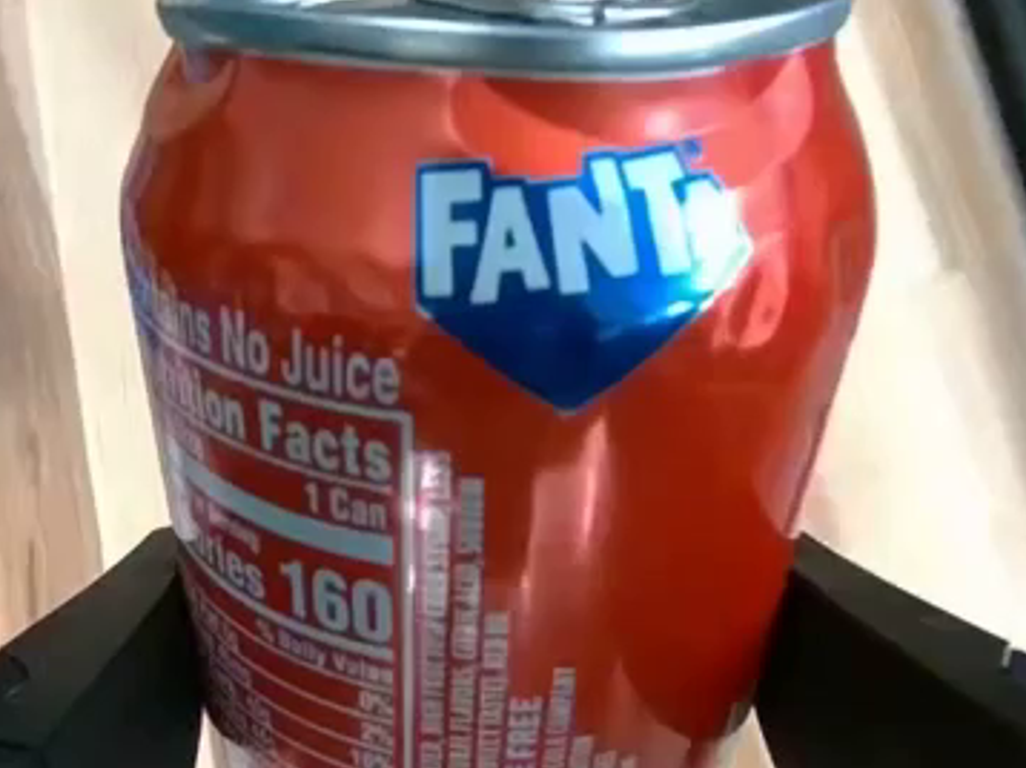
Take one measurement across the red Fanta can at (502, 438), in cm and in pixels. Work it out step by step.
Real size: about 5.5 cm
Edge pixels: (159, 438), (821, 438)
Apparent size = 821 - 159 = 662 px
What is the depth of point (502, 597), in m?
0.071
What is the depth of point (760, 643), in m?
0.088
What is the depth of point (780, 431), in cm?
7.2
